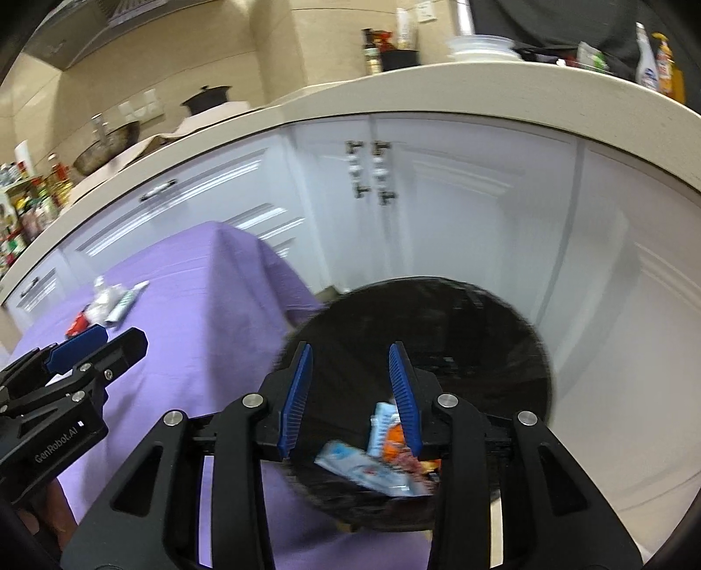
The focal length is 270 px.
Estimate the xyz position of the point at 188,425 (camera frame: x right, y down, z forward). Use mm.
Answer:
(-49, 42, 62)

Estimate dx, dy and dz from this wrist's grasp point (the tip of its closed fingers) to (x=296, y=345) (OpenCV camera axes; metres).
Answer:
(-0.061, 0.029, 0.149)

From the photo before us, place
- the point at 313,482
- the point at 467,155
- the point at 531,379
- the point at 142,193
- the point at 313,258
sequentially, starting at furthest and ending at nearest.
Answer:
the point at 313,258
the point at 142,193
the point at 467,155
the point at 531,379
the point at 313,482

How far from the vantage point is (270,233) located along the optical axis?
818 mm

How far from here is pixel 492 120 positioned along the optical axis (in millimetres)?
228

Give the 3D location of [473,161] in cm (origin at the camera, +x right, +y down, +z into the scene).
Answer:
(14.9, -15.0, 28.5)

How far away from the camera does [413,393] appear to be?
0.082 m

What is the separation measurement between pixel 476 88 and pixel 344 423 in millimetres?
396

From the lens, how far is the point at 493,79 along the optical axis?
17.4cm

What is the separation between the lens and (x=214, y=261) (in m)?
0.317

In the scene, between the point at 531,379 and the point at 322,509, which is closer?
the point at 322,509

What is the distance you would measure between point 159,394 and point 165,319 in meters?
0.094

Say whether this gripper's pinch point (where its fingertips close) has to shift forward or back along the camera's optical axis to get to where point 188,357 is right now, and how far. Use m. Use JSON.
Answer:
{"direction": "forward", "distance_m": 0.052}

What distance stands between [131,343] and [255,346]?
0.201 metres

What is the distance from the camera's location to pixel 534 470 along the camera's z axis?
44 mm

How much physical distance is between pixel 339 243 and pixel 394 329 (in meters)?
0.479

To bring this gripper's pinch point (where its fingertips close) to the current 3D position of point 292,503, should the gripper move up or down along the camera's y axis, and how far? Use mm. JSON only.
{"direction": "down", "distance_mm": 136}

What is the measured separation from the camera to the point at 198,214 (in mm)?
659

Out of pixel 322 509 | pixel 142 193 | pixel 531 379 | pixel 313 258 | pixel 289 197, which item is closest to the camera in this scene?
pixel 322 509

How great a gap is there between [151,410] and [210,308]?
4.73 inches

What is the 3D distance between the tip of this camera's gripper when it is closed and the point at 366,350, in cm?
22.7

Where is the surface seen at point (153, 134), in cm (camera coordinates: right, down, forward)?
(-87.3, -65.4, 80.7)

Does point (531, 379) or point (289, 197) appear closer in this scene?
point (531, 379)

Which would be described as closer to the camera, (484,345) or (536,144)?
(536,144)

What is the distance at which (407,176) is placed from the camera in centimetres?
40.5

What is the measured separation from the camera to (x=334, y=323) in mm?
319

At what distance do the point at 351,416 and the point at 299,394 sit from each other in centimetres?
25.3
